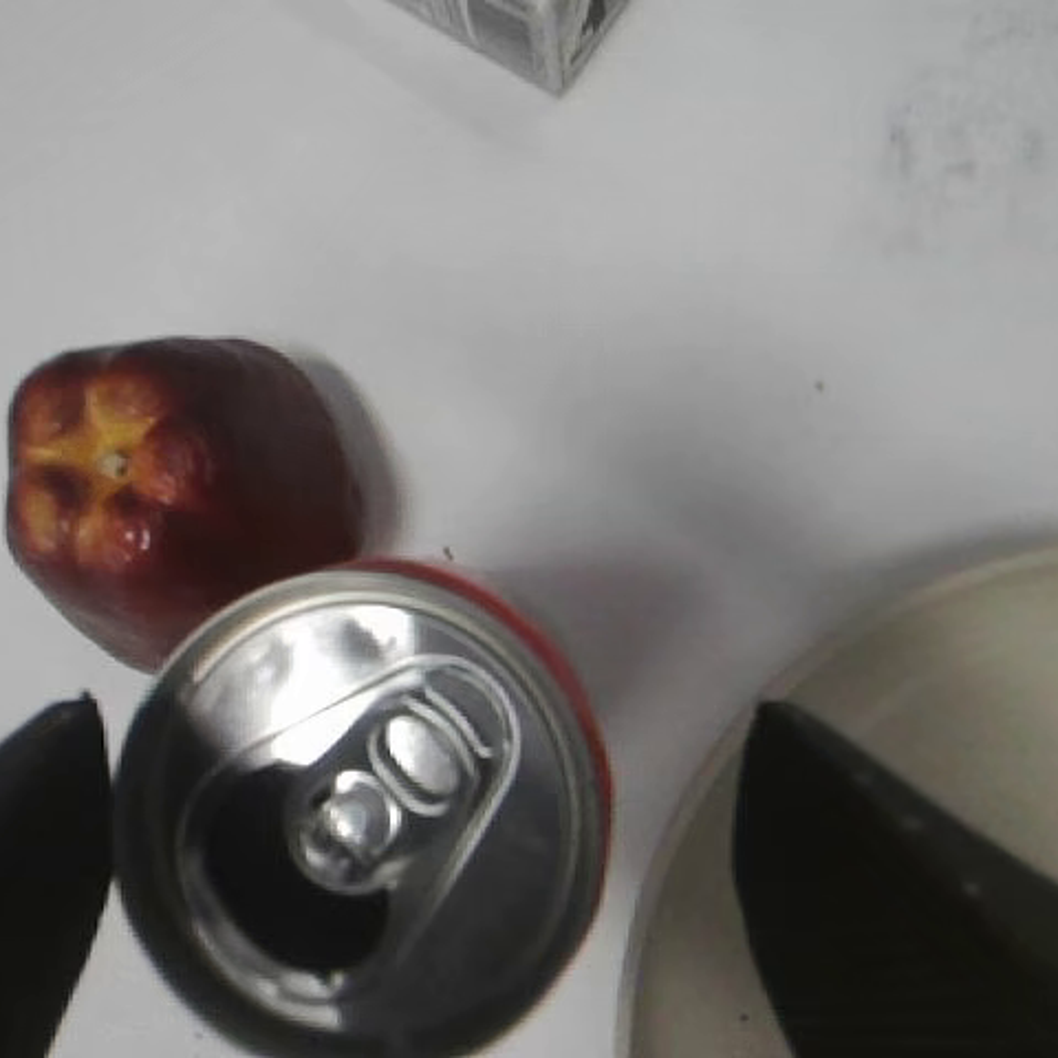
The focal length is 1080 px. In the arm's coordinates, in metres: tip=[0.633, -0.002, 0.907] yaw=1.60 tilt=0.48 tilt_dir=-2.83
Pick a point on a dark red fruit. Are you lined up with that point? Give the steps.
Dark red fruit: at (177, 494)
Going straight down, the gripper lands at: (489, 702)
Error right in the image ≈ -0.051 m
Error up in the image ≈ 0.040 m
Image right, in the arm's axes = (cos(yaw), sin(yaw)) = (cos(1.60), sin(1.60)) = (-0.029, 1.000)
Image up, in the arm's axes = (-sin(yaw), cos(yaw)) = (-1.000, -0.029)
Move = error right · image right + error up · image up = -0.051 · (-0.029, 1.000) + 0.040 · (-1.000, -0.029) = (-0.039, -0.052) m
Target = tip + move = (0.633, -0.002) + (-0.039, -0.052) = (0.594, -0.054) m
Length of the move = √((-0.039)² + (-0.052)²) = 0.065 m
Lined up (within 0.02 m)? 0.065 ≥ 0.02, so no
